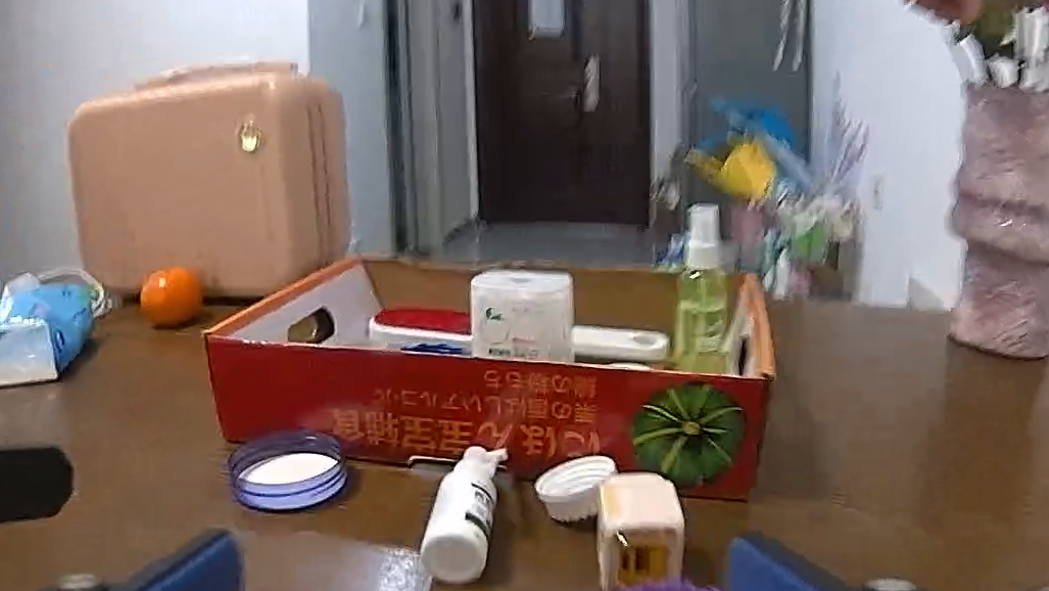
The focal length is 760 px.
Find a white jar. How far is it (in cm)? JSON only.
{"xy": [522, 314], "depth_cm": 47.3}
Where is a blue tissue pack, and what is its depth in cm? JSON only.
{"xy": [21, 331], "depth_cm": 54.7}
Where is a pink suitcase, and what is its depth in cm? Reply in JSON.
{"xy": [204, 178], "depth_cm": 71.2}
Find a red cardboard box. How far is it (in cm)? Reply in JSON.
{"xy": [486, 414], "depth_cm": 39.6}
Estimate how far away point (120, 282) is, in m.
0.773
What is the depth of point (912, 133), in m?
1.467
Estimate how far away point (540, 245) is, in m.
4.533
